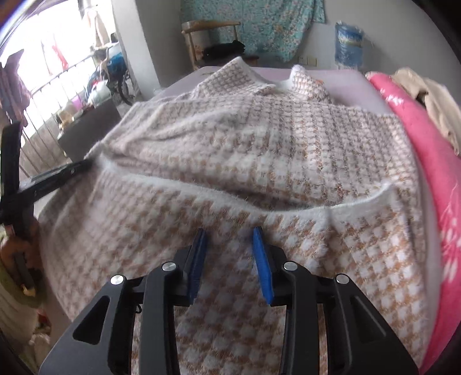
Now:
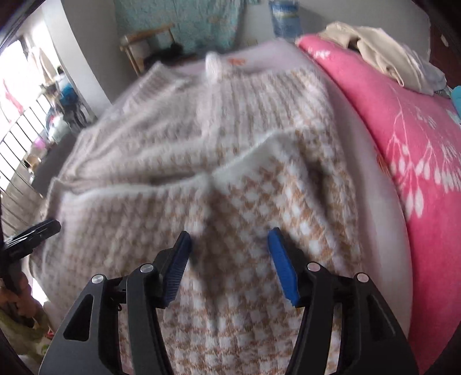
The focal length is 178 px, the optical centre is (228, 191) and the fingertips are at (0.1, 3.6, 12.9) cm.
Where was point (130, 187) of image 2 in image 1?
[223, 197]
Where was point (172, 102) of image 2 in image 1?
[263, 107]
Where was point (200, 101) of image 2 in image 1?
[296, 116]
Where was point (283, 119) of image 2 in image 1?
[381, 169]
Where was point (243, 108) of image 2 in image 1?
[346, 142]
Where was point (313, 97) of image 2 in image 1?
[402, 152]
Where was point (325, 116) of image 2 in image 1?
[415, 178]
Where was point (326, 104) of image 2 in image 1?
[413, 164]
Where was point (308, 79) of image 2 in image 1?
[396, 129]
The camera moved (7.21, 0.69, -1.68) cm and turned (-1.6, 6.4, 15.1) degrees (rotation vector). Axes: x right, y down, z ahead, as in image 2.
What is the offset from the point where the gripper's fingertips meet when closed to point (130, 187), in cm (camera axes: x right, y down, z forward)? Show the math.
Match in image 1: (223, 197)
Lens distortion: too large to triangulate
Estimated depth ≈ 14.2 cm
Right of the camera ≈ -8.8 cm
Down from the camera ≈ -0.3 cm
From the fingertips = (right, down, depth) − fingertips = (-8.8, -0.3, 14.2) − (0.1, 3.6, 12.9) = (-8.9, -3.9, 1.3) cm
If I closed now, would that point be between the fingertips? no
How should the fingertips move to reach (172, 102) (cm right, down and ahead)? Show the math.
Match in image 1: (263, 107)
Lens distortion: too large to triangulate
Estimated depth ≈ 22.1 cm
Right of the camera ≈ -8.0 cm
Down from the camera ≈ -12.5 cm
From the fingertips = (right, down, depth) − fingertips = (-8.0, -12.5, 22.1) − (0.1, 3.6, 12.9) = (-8.1, -16.1, 9.2) cm
If I closed now, would that point be between the fingertips? no
